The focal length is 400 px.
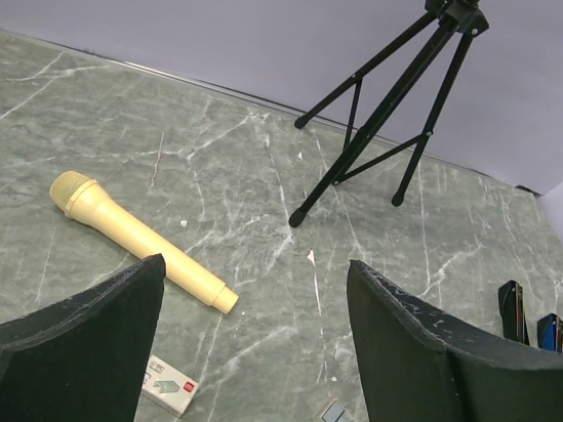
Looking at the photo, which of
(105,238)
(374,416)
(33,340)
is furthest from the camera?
(105,238)

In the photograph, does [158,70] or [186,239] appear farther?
[158,70]

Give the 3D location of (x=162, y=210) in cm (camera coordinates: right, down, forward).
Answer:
(-14.9, -0.1, 49.9)

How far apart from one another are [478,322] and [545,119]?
45.1cm

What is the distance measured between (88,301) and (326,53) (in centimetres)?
65.7

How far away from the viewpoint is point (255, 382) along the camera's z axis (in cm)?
41.7

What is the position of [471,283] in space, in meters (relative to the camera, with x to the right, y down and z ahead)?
(0.308, 0.118, 0.654)

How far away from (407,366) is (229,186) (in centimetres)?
50.0

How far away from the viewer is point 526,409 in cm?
4.9

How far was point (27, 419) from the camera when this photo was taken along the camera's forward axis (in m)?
0.067

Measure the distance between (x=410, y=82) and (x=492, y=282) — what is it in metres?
0.400

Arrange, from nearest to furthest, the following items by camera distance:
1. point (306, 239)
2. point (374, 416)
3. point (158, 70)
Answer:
point (374, 416)
point (306, 239)
point (158, 70)

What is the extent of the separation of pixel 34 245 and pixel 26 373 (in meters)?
0.405

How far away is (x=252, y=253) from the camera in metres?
0.515

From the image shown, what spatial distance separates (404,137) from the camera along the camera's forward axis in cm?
81.8

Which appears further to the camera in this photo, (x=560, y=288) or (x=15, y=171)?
(x=560, y=288)

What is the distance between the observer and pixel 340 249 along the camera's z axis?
58.2 centimetres

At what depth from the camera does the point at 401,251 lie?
631mm

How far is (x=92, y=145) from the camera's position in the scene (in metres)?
0.515

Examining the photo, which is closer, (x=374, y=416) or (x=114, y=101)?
(x=374, y=416)

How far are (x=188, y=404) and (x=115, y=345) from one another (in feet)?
0.986

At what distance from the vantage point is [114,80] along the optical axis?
60.4cm

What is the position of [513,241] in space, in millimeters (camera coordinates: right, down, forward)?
(446, 58, 777)
